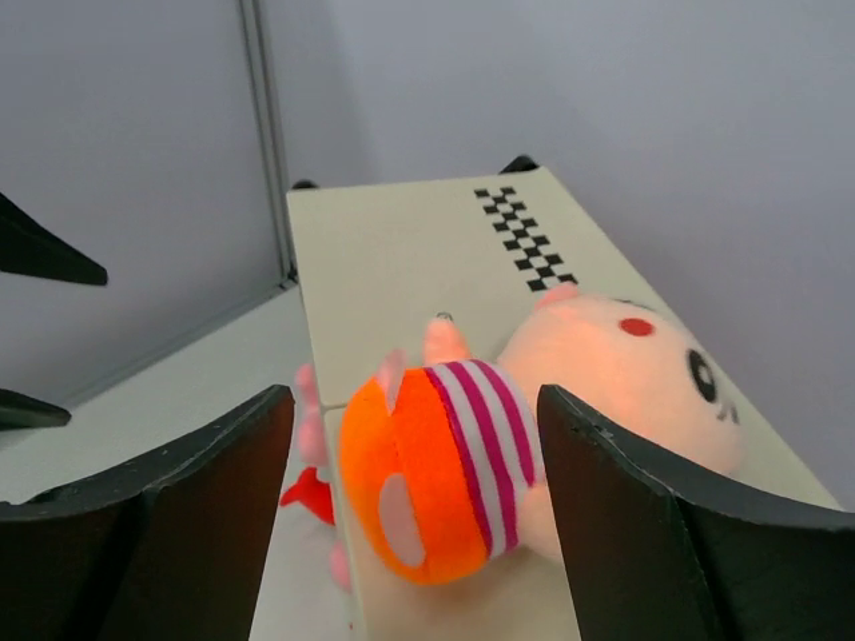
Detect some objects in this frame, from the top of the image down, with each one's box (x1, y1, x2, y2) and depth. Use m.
1. cream board: [289, 168, 838, 641], 0.377 m
2. orange striped plush toy: [298, 284, 740, 584], 0.184 m
3. pink plush pig: [298, 284, 740, 562], 0.198 m

